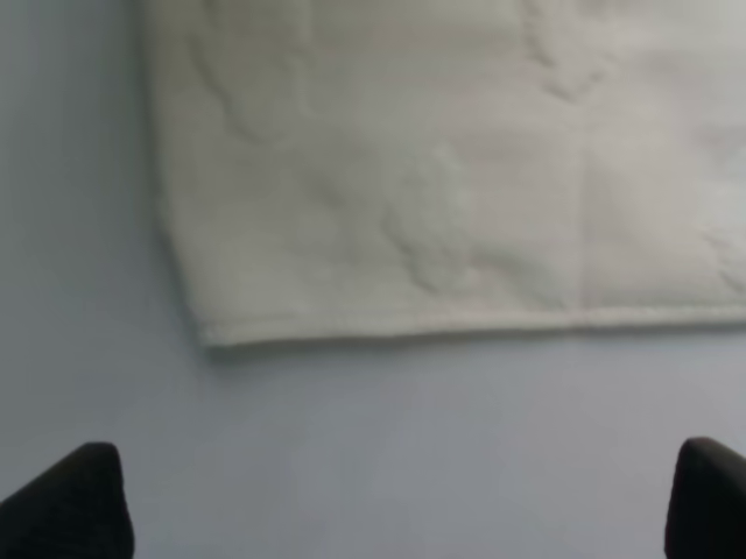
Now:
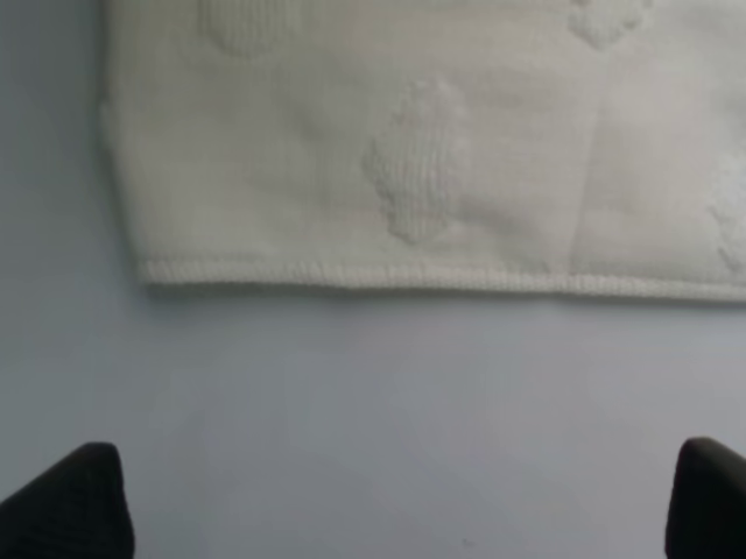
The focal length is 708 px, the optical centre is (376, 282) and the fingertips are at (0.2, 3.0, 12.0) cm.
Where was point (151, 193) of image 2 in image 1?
[203, 266]
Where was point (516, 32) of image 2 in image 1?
[495, 94]
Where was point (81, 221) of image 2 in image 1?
[147, 296]
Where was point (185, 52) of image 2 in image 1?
[219, 142]
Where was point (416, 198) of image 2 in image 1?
[432, 251]
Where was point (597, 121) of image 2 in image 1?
[582, 166]
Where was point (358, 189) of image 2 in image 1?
[380, 247]
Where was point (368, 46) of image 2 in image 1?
[371, 122]
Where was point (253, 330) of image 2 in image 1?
[302, 380]
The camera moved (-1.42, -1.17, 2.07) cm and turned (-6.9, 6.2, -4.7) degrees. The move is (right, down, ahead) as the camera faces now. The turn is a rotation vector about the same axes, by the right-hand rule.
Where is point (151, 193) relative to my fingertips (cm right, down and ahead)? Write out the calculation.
Match in image 1: (203, 266)
Lens distortion: small
Corrected for the turn = (203, 266) rotated by (6.9, -6.2, 4.7) degrees = (122, 160)
Disparity in y = 160 - 193 = -33 px
Pixels from centre = 160 - 282 = -122 px
Depth = (focal length · move down - pixels from centre · move ahead) / disparity = (708 · (-1.17) - (-122) · 2.07) / (-33) = (-828.36 - (-252.54)) / (-33) = -575.82 / (-33) = 17.4 cm
Right of the camera = (x - centre x) · depth / focal length = (151 - 376) · 17.4 / 708 = -5.5 cm
Down from the camera = (y - centre y) · depth / focal length = (193 - 282) · 17.4 / 708 = -2.2 cm
Offset = (right, down, depth) - fingertips = (-5.5, -2.2, 17.4) - (0.2, 3.0, 12.0) = (-5.7, -5.2, 5.4) cm
Between the fingers? no
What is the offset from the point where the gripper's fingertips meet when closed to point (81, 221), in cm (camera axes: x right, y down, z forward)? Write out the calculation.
Match in image 1: (147, 296)
Lens distortion: small
Corrected for the turn = (147, 296) rotated by (6.9, -6.2, 4.7) degrees = (60, 186)
Disparity in y = 186 - 221 = -35 px
Pixels from centre = 186 - 282 = -96 px
Depth = (focal length · move down - pixels from centre · move ahead) / disparity = (708 · (-1.17) - (-96) · 2.07) / (-35) = (-828.36 - (-198.72)) / (-35) = -629.64 / (-35) = 18.0 cm
Right of the camera = (x - centre x) · depth / focal length = (81 - 376) · 18.0 / 708 = -7.5 cm
Down from the camera = (y - centre y) · depth / focal length = (221 - 282) · 18.0 / 708 = -1.6 cm
Offset = (right, down, depth) - fingertips = (-7.5, -1.6, 18.0) - (0.2, 3.0, 12.0) = (-7.7, -4.6, 6.0) cm
Between the fingers? no
